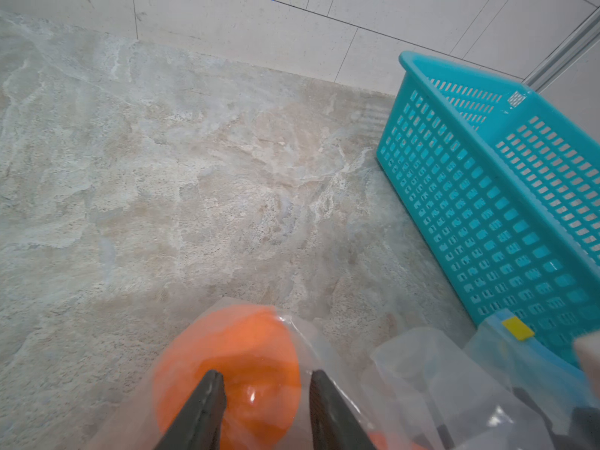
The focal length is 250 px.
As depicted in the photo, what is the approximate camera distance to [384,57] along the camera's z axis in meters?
0.49

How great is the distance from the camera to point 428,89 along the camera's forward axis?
265 millimetres

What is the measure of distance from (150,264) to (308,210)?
153 mm

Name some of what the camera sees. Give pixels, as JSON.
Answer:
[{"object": "orange", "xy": [228, 343]}]

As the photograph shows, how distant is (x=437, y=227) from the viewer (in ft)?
0.92

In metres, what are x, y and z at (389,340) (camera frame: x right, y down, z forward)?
(0.072, 0.089, 0.215)

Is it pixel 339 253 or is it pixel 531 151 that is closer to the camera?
pixel 339 253

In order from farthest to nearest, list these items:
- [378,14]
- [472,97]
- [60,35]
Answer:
[378,14] → [472,97] → [60,35]

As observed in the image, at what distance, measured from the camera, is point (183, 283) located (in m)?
0.17

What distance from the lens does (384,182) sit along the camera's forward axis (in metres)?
0.34

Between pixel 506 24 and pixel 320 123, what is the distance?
42.4 centimetres

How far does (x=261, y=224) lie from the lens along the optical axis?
22.9 cm

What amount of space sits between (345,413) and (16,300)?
0.19 metres

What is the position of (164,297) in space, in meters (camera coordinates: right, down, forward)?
(-0.094, 0.047, 0.162)

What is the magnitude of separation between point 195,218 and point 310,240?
10.7 centimetres

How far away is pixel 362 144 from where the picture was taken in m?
0.37

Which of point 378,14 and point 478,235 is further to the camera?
point 378,14

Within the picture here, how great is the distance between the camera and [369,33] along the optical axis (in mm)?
449
